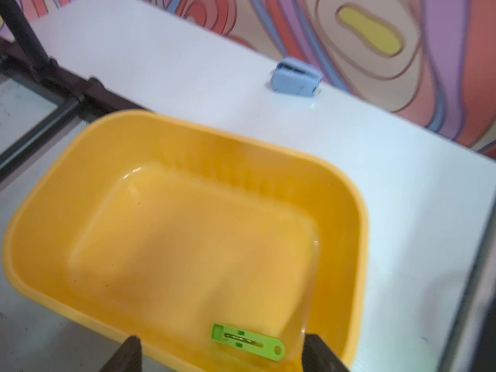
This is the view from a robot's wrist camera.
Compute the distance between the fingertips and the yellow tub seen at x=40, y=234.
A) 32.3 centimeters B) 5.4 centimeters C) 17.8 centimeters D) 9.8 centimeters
C
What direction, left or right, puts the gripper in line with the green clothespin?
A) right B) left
A
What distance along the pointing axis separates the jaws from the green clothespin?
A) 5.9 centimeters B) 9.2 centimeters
A
